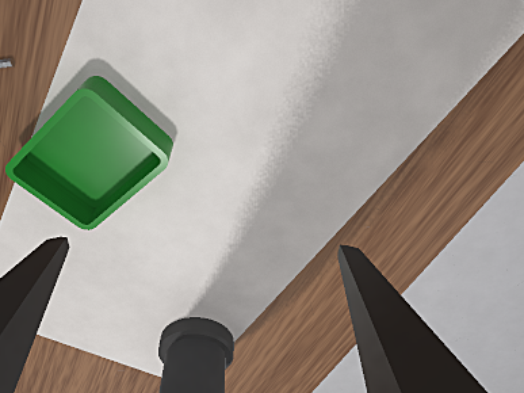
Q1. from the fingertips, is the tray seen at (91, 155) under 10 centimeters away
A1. Nope.

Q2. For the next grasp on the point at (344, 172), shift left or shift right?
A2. Right.

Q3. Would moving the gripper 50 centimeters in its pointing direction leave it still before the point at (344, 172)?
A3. Nope.

